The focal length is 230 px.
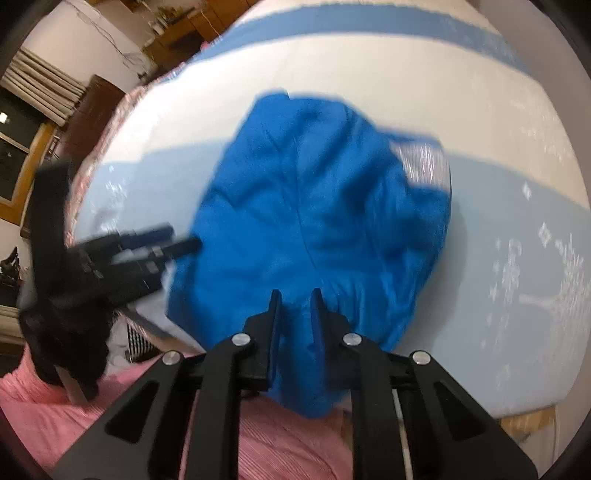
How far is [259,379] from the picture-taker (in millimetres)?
65

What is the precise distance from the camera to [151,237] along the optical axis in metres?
0.22

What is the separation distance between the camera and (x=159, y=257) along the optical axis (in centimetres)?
17.3

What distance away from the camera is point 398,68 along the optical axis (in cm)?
30.2

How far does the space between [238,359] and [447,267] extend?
0.807ft

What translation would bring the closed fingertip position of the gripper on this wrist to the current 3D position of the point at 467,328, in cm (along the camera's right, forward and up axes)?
(19.9, 6.7, -5.9)

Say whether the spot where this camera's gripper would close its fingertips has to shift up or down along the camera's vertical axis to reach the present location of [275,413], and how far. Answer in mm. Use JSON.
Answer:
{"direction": "down", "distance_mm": 180}

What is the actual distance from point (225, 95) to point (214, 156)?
0.18 metres

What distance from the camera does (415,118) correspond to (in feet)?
0.88

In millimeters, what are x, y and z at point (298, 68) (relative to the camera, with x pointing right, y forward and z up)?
(9, 369, 367)

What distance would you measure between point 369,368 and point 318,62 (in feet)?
1.68

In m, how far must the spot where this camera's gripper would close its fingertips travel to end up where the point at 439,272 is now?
0.19

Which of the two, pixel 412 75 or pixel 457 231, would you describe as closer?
pixel 457 231

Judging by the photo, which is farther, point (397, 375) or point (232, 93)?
point (232, 93)

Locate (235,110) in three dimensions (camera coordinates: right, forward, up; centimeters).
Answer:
(-11.8, 39.2, 27.2)

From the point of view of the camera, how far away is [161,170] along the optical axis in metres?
0.43

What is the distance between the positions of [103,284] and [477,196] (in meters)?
0.39

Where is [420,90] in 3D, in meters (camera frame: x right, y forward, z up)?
(0.216, 0.279, 0.266)

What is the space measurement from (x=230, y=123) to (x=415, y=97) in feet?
1.12

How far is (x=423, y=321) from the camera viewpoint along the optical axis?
0.22m

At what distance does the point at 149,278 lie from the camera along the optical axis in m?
0.15

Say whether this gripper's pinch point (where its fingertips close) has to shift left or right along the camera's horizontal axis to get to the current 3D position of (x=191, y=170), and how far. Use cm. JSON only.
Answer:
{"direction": "left", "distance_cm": 19.6}

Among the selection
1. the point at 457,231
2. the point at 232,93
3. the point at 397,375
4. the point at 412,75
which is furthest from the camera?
the point at 232,93

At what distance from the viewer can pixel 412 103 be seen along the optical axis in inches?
10.88

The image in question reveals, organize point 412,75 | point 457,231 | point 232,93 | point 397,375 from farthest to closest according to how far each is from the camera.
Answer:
point 232,93 > point 412,75 > point 457,231 > point 397,375

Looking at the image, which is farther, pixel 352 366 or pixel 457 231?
pixel 457 231

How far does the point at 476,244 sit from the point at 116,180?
2.747 feet
